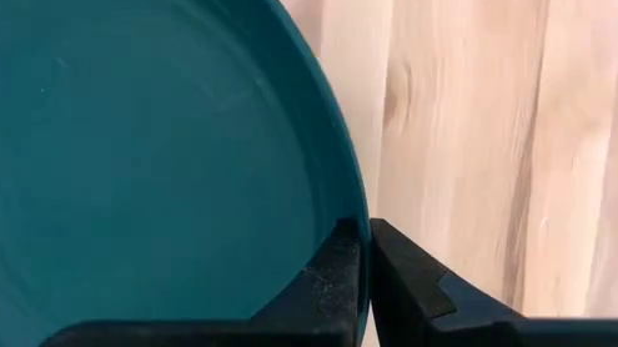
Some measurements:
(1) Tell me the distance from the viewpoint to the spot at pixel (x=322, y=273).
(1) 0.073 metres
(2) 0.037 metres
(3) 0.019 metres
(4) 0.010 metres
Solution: (1) 0.073 metres
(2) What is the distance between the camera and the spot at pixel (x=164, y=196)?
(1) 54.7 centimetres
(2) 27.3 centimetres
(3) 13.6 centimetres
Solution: (3) 13.6 centimetres
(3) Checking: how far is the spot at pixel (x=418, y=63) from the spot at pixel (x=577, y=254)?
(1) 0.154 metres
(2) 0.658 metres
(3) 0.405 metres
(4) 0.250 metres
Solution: (1) 0.154 metres
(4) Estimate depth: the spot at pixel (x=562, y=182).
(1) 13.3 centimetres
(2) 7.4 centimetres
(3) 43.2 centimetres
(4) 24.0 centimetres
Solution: (4) 24.0 centimetres
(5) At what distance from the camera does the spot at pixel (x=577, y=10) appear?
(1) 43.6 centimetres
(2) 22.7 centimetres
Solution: (2) 22.7 centimetres
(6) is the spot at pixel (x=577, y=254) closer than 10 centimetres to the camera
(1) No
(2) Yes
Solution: (1) No
